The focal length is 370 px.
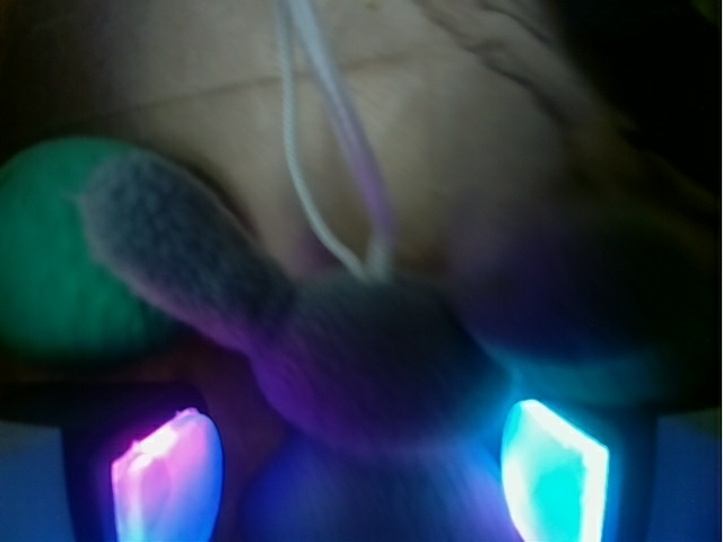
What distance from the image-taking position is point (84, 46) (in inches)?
2.54

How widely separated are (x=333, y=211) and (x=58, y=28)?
0.211ft

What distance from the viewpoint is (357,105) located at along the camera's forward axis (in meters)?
0.061

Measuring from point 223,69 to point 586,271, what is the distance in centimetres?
7.2

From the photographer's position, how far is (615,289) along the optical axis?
62 millimetres

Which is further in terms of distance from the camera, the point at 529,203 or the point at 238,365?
the point at 238,365

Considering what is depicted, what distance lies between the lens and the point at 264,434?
89 millimetres

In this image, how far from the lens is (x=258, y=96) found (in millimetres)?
63

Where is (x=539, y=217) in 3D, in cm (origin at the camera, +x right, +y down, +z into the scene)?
(3.3, -1.0, 6.2)

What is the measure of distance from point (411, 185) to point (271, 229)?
0.027 meters

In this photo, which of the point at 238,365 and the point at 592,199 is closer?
the point at 592,199

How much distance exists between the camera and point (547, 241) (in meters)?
0.063

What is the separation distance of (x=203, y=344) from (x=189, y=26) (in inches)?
2.46

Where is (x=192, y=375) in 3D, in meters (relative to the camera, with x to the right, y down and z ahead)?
(-0.035, 0.023, 0.085)

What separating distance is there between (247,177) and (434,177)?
0.033m

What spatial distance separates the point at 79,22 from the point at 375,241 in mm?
69

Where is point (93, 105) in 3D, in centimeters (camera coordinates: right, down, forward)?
(-4.9, -3.3, 6.8)

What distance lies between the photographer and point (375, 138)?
0.062 m

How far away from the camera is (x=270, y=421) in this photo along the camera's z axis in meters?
0.087

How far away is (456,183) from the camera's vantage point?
6.3 centimetres
